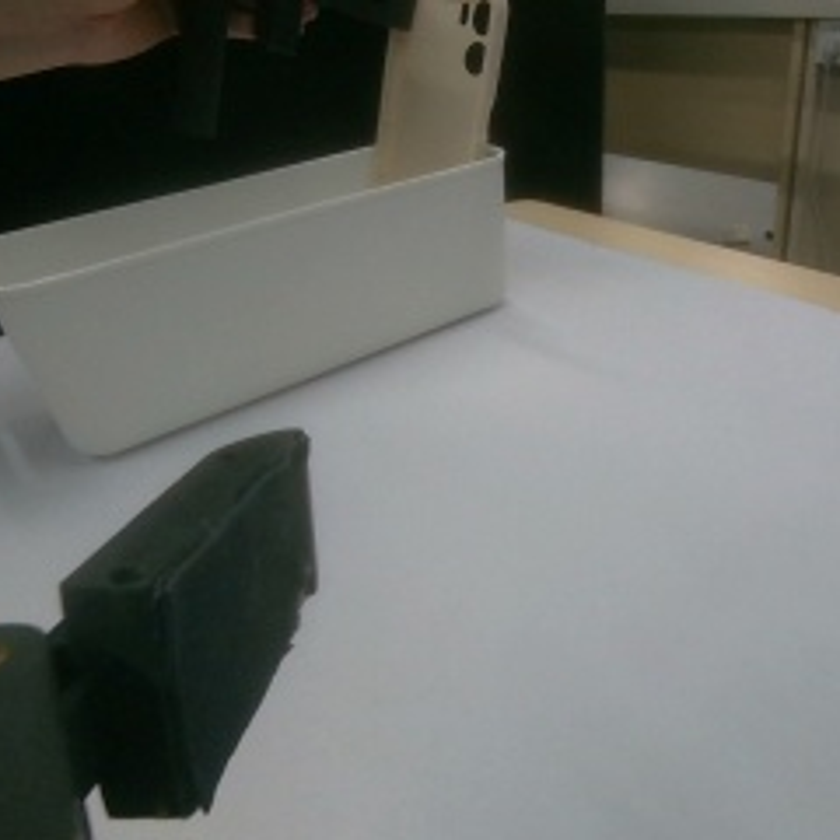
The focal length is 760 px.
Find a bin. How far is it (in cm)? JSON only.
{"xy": [264, 278], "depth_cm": 37.8}
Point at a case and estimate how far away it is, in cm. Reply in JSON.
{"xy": [439, 89], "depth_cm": 44.6}
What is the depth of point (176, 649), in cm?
6.3
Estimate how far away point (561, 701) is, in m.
0.236
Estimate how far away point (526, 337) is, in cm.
45.2
